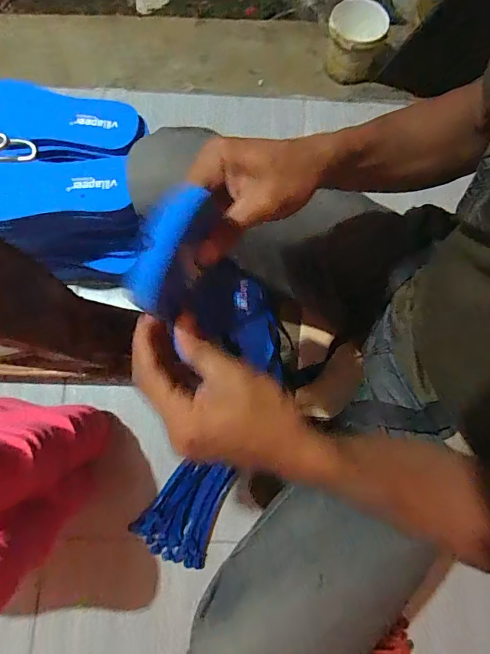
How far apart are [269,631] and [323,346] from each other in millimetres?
348

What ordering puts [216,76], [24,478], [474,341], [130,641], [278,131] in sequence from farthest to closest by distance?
1. [216,76]
2. [278,131]
3. [130,641]
4. [24,478]
5. [474,341]

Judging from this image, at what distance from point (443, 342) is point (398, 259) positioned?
133 millimetres

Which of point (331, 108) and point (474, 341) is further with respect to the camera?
point (331, 108)

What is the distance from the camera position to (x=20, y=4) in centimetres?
119.5

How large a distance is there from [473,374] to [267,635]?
24.8 centimetres

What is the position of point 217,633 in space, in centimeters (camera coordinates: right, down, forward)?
(-2.0, 21.9, 32.1)

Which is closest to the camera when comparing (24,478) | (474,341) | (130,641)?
(474,341)

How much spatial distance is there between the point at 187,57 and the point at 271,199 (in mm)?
909

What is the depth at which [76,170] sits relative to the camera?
1.656 ft

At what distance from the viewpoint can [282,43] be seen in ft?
3.04

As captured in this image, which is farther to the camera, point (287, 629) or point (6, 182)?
point (6, 182)

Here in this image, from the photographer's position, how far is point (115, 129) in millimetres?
518

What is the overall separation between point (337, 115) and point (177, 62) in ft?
1.50

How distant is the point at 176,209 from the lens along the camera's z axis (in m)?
0.20

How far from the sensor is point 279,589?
0.34m

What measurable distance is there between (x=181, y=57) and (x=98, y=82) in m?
0.21

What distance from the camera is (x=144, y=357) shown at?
0.25 metres

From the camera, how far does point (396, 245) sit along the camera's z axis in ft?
1.48

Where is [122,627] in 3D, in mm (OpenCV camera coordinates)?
(-190, 458, 684)

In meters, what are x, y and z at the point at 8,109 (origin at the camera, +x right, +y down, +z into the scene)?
(-0.304, -0.282, 0.503)

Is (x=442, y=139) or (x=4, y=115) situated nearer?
(x=442, y=139)

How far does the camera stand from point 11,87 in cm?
50.7
